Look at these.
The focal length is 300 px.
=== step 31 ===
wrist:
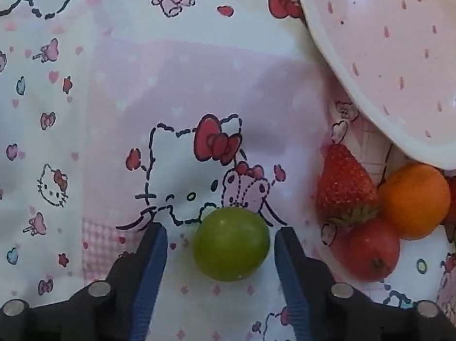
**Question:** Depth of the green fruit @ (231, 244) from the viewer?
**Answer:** roughly 0.117 m

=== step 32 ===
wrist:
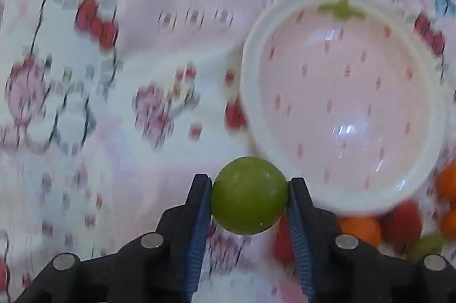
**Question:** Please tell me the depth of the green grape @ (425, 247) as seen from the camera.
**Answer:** roughly 0.197 m

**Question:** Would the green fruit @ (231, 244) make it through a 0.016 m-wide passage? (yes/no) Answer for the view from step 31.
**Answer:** no

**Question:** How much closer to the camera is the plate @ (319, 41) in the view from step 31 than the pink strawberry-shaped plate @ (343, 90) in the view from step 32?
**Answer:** 0.125 m

